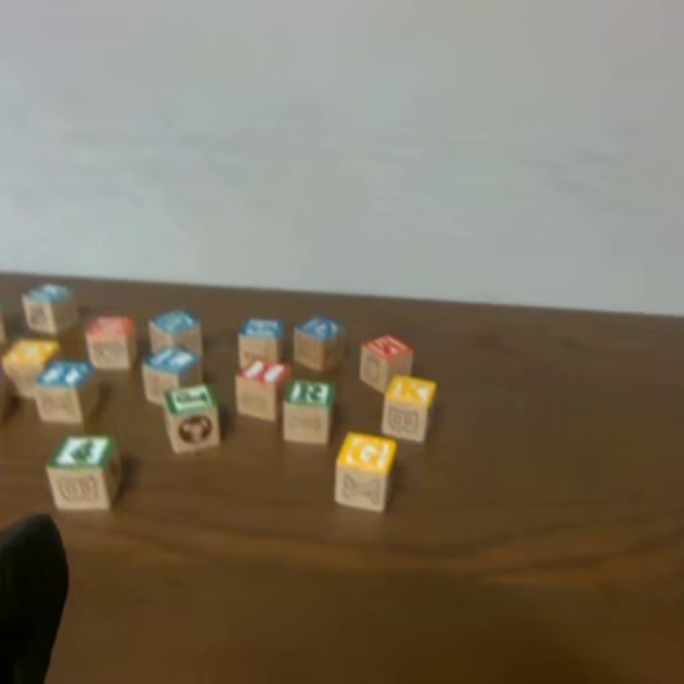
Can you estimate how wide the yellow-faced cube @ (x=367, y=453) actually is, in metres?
About 0.030 metres across.

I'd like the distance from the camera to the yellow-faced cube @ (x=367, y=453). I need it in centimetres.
The yellow-faced cube @ (x=367, y=453) sits about 35.6 centimetres away.

